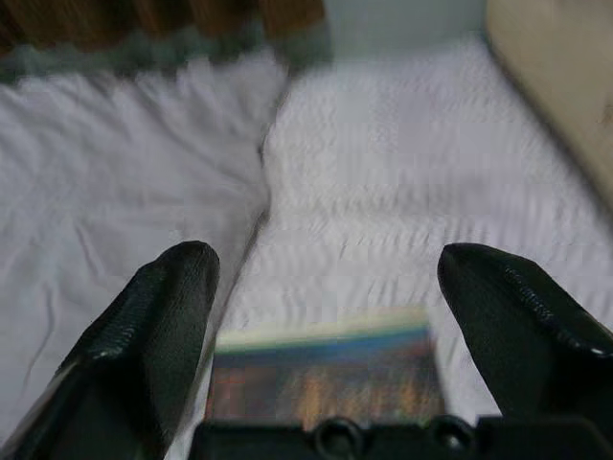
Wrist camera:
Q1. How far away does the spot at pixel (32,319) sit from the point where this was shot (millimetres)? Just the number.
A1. 416

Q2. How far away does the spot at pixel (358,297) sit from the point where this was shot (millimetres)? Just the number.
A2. 392

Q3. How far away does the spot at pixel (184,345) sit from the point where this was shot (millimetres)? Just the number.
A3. 78

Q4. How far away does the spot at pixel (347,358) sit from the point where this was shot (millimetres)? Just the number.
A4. 343

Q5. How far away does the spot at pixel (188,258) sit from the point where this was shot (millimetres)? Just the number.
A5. 87

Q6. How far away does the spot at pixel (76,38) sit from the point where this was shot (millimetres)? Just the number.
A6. 789

